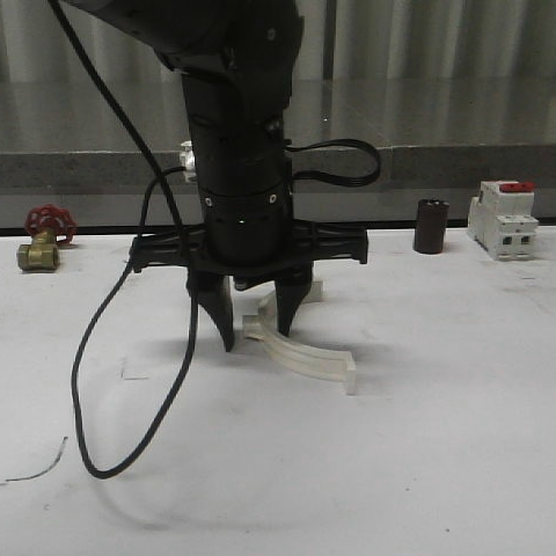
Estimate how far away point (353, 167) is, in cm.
61.8
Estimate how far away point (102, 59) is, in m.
1.20
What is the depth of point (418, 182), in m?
0.63
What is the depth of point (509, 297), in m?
0.51
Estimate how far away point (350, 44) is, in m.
1.20
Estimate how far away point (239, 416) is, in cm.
36.6
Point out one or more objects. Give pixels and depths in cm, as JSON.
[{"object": "dark brown pipe coupling", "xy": [432, 214], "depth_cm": 57.4}]
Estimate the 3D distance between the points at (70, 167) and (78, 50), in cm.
78.4
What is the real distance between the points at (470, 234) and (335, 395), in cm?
33.1
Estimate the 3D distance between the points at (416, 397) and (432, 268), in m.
0.22
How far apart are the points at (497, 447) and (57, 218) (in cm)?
46.3
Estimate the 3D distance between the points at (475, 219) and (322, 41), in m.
0.72
